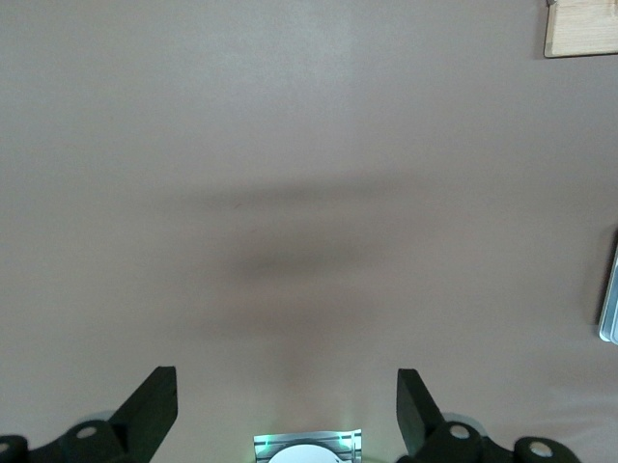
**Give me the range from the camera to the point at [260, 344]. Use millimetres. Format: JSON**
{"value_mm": 603}

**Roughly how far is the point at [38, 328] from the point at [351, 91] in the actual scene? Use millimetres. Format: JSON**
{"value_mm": 588}

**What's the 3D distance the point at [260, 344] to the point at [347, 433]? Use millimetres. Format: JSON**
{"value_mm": 243}

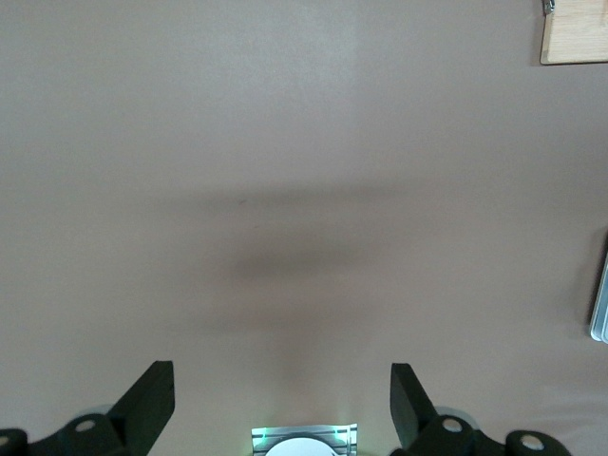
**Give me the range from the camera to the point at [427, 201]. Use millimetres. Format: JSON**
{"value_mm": 548}

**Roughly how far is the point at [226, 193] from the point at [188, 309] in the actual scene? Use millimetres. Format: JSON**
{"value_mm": 201}

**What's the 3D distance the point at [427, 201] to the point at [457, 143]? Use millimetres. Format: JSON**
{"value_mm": 92}

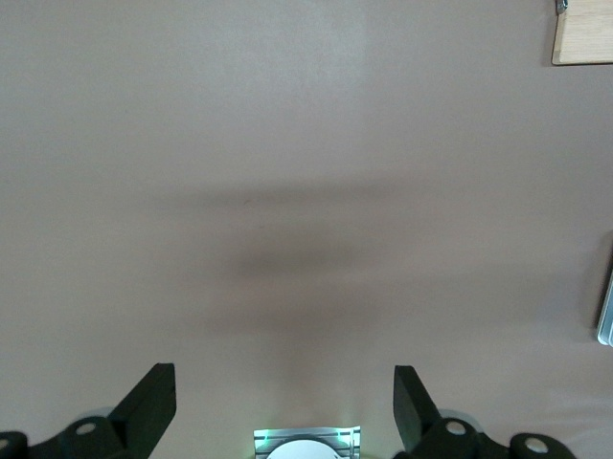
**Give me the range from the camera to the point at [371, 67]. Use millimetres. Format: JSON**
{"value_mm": 482}

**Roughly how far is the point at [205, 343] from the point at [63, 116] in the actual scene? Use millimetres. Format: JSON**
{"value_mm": 388}

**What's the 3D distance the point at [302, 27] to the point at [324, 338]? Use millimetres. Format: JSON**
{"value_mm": 458}

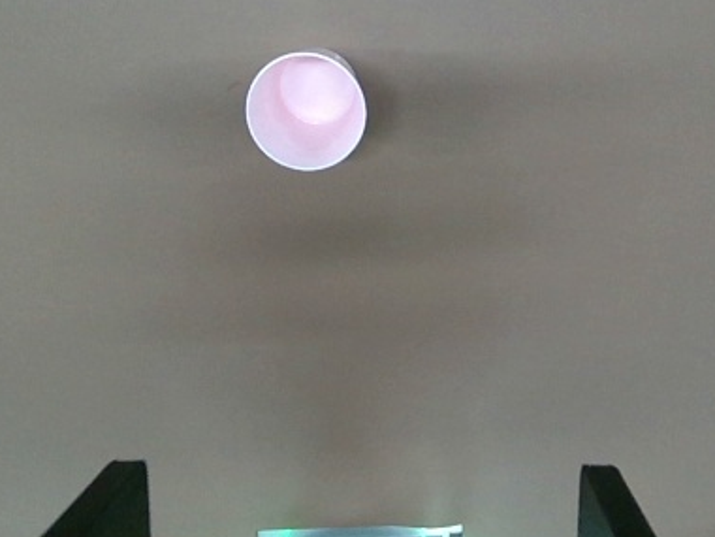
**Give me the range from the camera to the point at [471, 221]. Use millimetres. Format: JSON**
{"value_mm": 572}

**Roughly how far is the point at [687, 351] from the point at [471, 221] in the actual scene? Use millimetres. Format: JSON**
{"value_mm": 229}

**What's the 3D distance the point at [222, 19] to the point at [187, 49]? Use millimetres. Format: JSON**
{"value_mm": 35}

